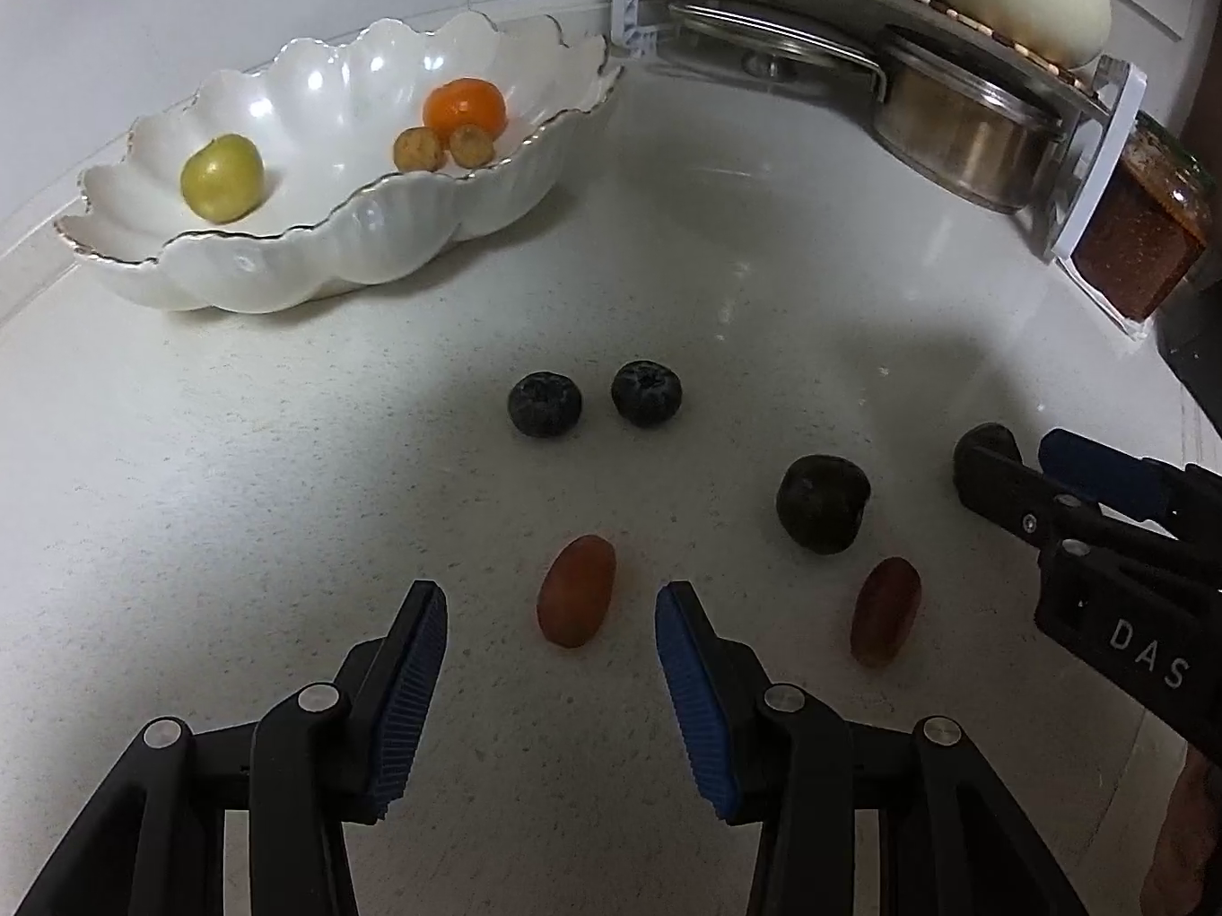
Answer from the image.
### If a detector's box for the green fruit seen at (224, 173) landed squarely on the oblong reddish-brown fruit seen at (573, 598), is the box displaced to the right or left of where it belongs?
right

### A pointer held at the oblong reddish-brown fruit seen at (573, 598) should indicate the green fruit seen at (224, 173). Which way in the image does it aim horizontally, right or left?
left

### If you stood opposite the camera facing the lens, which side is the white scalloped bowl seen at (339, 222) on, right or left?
right

